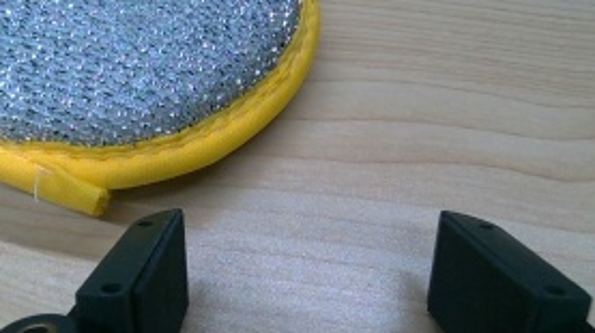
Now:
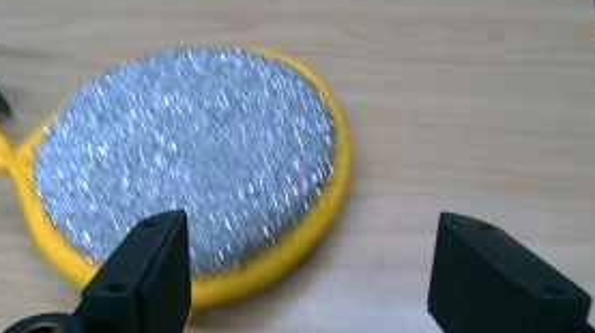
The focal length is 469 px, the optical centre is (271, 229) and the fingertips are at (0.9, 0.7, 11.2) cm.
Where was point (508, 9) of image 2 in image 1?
out of view
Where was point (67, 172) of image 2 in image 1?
out of view
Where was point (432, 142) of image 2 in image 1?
[409, 27]
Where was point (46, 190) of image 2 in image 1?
out of view
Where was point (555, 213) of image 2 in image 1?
[547, 107]
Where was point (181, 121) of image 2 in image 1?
out of view
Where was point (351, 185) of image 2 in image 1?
[312, 67]
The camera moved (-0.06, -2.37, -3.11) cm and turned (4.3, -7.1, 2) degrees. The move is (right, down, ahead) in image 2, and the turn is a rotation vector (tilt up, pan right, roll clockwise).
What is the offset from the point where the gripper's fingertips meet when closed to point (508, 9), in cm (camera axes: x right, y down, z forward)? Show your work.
In image 1: out of view, so can't triangulate
Depth: about 22.3 cm
Right of the camera: about 11.4 cm
Down from the camera: about -10.6 cm
From the fingertips = (right, down, depth) - fingertips = (11.4, -10.6, 22.3) - (0.9, 0.7, 11.2) = (10.5, -11.3, 11.1) cm
If I closed now, would that point be between the fingertips? no
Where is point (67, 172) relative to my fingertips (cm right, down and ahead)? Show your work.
In image 1: out of view, so can't triangulate
Depth: about 15.8 cm
Right of the camera = (x - centre x) * depth / focal length = (67 - 271) * 15.8 / 469 = -6.9 cm
Down from the camera = (y - centre y) * depth / focal length = (172 - 229) * 15.8 / 469 = -1.9 cm
From the fingertips = (right, down, depth) - fingertips = (-6.9, -1.9, 15.8) - (0.9, 0.7, 11.2) = (-7.8, -2.6, 4.6) cm
If I closed now, would that point be between the fingertips? no
